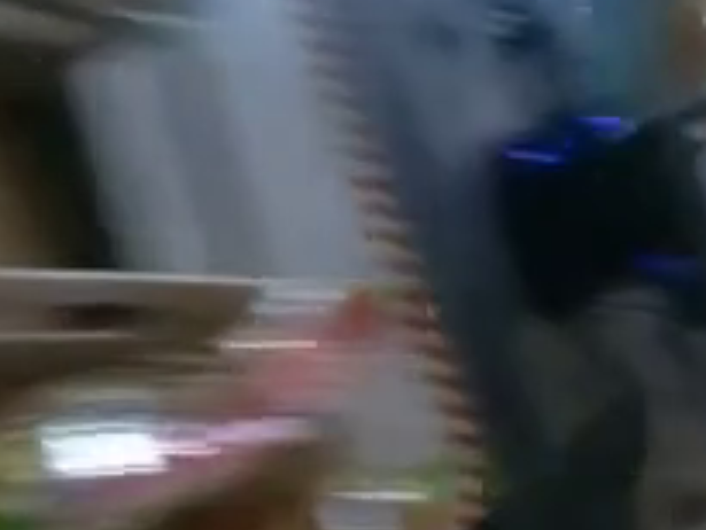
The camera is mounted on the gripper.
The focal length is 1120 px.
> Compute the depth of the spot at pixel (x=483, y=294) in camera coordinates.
271cm
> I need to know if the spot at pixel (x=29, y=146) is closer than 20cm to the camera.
no
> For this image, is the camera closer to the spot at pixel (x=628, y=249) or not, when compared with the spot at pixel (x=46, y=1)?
no
